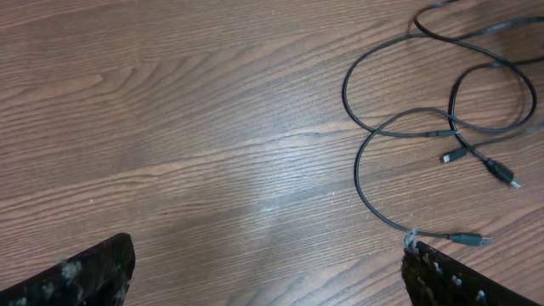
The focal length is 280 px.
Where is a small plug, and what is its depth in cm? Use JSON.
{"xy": [503, 173], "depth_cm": 34.3}
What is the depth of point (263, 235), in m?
0.31
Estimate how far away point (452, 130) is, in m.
0.35
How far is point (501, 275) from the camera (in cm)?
32.7
